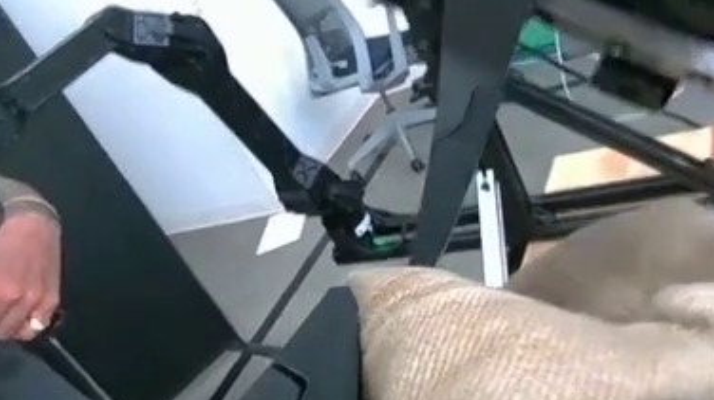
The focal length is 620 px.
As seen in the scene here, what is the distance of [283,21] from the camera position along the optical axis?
306.3cm

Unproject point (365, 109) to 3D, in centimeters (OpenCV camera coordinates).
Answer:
(4.0, -52.0, 354.2)

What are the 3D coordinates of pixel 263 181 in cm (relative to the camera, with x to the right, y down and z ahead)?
(-52.9, -10.5, 339.8)

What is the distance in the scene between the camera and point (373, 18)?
9.918 feet

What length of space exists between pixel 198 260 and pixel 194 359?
3.706 feet

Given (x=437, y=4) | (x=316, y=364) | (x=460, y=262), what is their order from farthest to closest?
(x=460, y=262), (x=437, y=4), (x=316, y=364)

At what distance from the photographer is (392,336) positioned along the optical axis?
0.082m

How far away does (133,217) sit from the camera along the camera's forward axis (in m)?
2.144

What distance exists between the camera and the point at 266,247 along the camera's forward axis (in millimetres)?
3258

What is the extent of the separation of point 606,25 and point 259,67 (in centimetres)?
312.4

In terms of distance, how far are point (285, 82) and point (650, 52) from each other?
3155mm

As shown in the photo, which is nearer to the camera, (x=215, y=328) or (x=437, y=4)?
(x=437, y=4)

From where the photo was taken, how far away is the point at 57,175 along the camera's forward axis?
6.367 ft

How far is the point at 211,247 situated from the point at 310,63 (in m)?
1.216

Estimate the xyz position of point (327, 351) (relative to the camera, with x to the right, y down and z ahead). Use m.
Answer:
(-0.004, 0.019, 0.078)

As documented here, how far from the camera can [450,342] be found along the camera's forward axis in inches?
2.94

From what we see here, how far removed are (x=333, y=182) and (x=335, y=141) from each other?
266.5 cm

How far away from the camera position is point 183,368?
2.382 m

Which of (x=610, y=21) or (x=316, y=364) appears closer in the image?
(x=316, y=364)

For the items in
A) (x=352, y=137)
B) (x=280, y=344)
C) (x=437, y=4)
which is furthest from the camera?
(x=352, y=137)

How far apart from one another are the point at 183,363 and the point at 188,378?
0.253 feet

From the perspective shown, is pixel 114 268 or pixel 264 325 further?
pixel 264 325

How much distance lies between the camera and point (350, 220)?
0.876 meters
